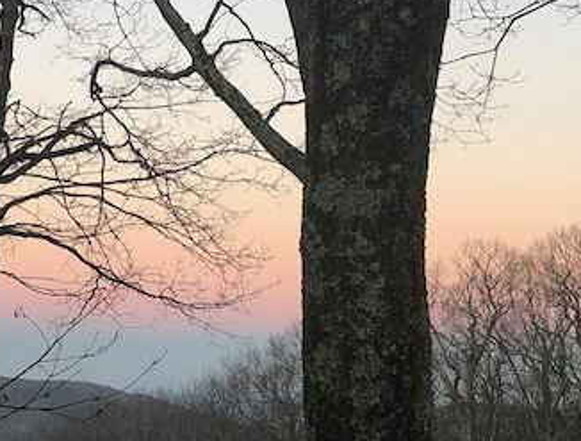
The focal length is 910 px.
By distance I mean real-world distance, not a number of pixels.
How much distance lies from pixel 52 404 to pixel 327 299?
2006 millimetres

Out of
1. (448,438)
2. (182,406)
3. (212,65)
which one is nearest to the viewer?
(212,65)

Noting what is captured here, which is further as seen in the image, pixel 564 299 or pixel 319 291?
pixel 564 299

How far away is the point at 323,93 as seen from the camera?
7.26ft

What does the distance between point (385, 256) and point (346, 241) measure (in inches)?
3.7

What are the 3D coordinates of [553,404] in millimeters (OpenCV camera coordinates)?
(11270, 7961, 40765)

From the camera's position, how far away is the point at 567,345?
44.2 m

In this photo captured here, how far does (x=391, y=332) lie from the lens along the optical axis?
6.74ft

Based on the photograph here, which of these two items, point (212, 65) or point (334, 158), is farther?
point (212, 65)

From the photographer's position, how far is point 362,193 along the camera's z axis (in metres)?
2.11

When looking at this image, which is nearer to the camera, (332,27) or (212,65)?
(332,27)

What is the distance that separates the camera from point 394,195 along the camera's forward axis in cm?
212

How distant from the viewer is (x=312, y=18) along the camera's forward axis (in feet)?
7.84

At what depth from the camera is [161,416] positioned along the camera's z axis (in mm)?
68631

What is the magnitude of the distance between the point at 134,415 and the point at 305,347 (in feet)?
241

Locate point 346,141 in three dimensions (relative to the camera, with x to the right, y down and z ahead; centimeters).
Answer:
(13, -18, 215)

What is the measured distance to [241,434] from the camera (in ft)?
192

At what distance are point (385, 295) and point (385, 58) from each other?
0.56 metres

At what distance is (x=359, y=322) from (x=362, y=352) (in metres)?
0.07

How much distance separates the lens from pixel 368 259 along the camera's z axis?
2089 millimetres

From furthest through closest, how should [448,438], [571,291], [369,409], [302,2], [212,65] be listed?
[448,438] > [571,291] > [212,65] > [302,2] > [369,409]

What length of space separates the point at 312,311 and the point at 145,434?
64.3 m

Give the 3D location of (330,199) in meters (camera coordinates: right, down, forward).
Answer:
(0.09, -0.05, 2.14)
